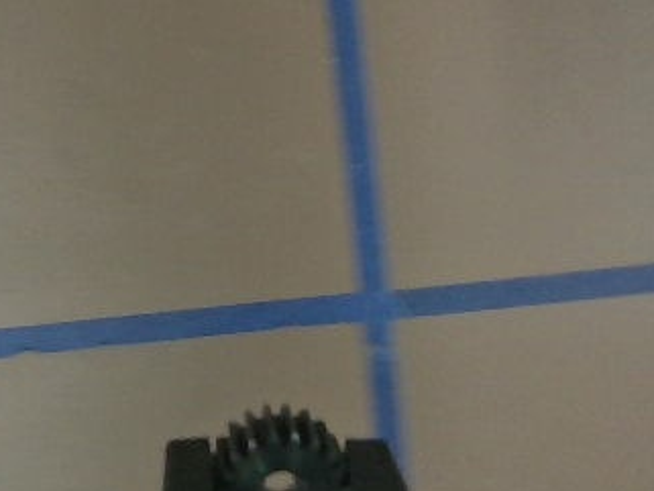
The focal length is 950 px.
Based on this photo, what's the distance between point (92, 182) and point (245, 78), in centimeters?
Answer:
5.9 centimetres
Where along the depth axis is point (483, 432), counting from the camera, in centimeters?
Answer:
33.4 centimetres
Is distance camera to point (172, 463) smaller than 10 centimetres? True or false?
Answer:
False
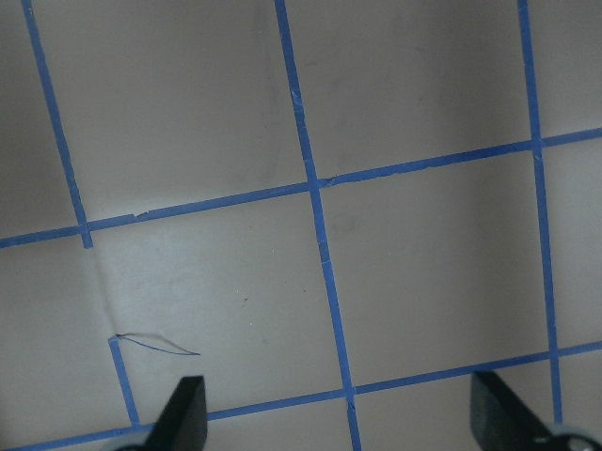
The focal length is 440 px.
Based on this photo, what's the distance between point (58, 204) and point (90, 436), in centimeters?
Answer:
27.0 centimetres
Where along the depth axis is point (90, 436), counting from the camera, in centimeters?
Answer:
50.2 centimetres
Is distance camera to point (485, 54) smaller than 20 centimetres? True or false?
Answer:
False
